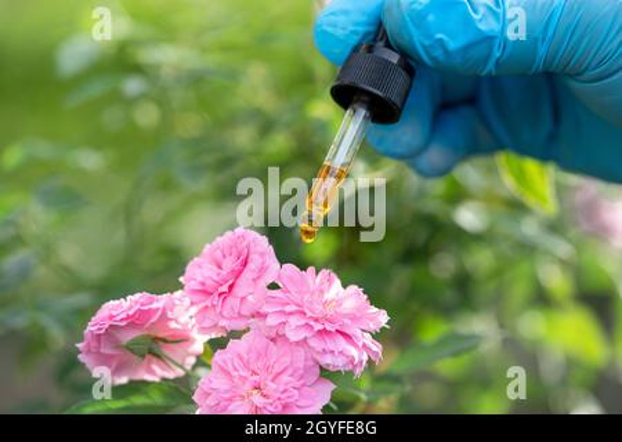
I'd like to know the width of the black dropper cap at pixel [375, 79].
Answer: My estimate is 0.024 meters.
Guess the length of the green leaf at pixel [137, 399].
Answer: 0.036 meters or so.
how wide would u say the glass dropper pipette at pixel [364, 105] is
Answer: About 0.021 meters, judging by the image.
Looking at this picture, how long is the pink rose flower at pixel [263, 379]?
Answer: It's about 0.035 meters long.
